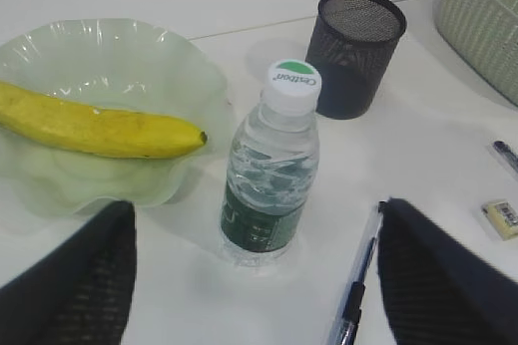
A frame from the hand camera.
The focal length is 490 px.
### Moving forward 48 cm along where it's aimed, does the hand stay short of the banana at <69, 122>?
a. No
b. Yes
a. No

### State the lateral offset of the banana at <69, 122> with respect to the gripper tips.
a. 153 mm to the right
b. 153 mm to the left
b. 153 mm to the left

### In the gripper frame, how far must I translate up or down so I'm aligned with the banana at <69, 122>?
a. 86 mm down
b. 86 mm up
a. 86 mm down

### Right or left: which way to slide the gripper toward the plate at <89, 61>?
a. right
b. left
b. left

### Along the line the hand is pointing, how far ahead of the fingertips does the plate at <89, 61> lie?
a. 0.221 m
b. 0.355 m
b. 0.355 m

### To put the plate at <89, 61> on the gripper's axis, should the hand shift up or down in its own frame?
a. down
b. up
a. down

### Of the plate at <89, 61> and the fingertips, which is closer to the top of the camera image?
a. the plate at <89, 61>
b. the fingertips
a. the plate at <89, 61>

